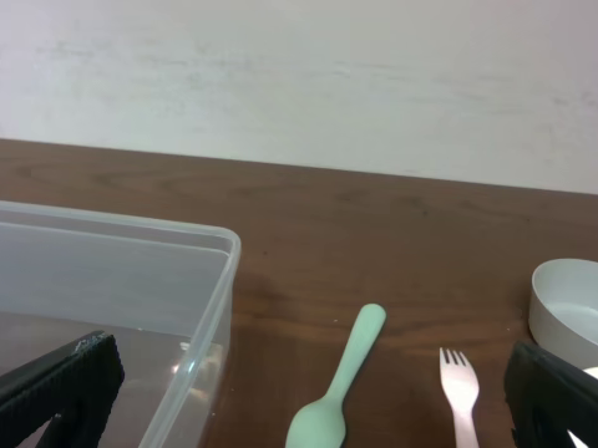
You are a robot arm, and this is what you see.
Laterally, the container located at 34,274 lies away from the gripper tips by 8.3in to the left.
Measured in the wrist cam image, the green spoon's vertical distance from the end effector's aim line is 5.8in down.
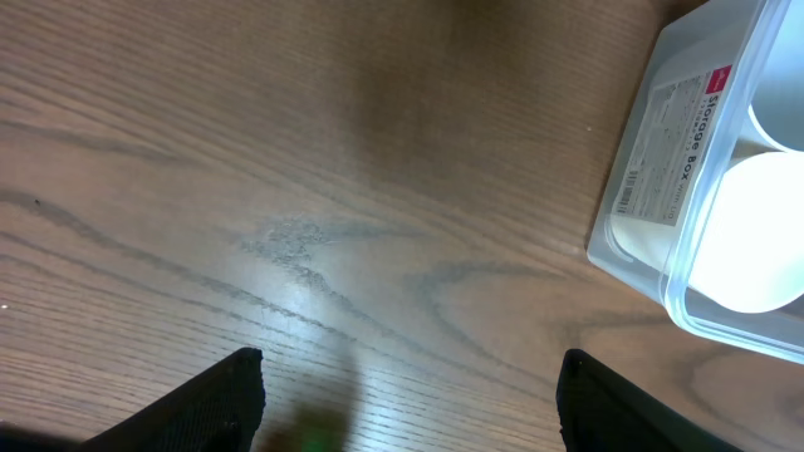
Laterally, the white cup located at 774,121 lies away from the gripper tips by 7.0in to the right.
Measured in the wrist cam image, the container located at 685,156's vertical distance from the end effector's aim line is 0.7in up.
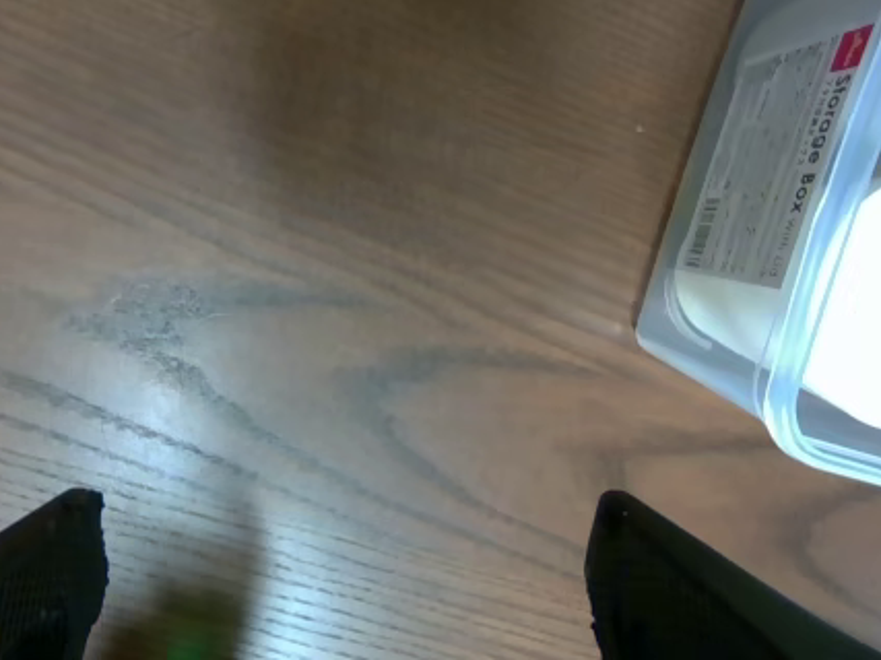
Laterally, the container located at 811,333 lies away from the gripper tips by 4.9in to the right.
